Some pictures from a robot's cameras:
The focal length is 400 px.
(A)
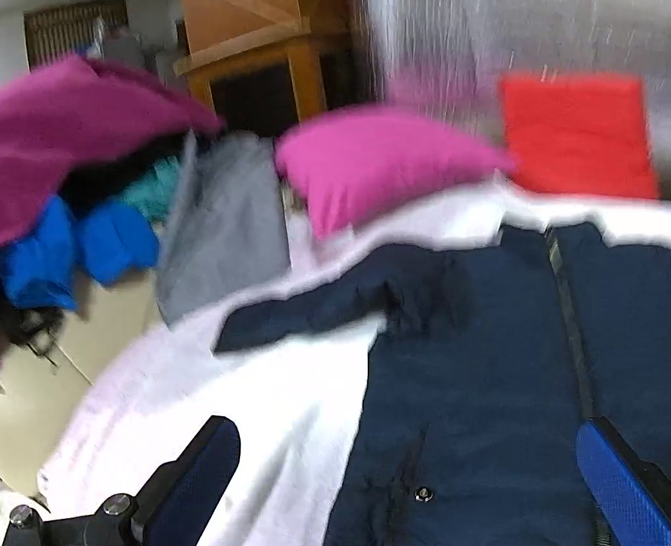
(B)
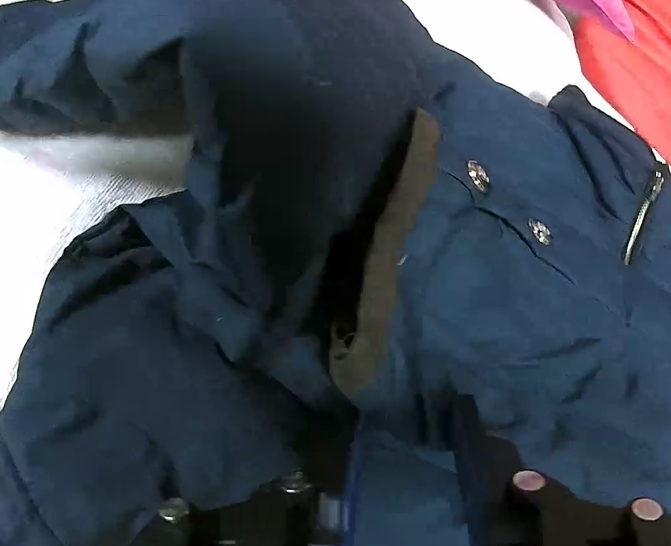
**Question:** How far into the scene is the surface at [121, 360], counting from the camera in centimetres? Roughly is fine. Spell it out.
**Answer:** Ten centimetres

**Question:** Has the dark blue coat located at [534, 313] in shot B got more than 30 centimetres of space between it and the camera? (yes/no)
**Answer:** No

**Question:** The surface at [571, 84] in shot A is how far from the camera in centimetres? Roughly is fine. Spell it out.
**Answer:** Eighty-two centimetres

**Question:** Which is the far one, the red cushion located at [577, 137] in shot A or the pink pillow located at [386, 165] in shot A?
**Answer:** The red cushion

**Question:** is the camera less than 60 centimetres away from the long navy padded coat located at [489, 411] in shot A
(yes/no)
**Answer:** Yes

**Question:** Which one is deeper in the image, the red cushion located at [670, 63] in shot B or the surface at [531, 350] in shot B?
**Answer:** The red cushion located at [670, 63] in shot B

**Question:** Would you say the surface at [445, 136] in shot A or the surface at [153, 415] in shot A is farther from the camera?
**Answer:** The surface at [445, 136] in shot A

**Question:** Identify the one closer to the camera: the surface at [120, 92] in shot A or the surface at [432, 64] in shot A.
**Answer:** The surface at [120, 92] in shot A

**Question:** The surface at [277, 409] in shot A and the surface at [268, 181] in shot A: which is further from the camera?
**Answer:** The surface at [268, 181] in shot A

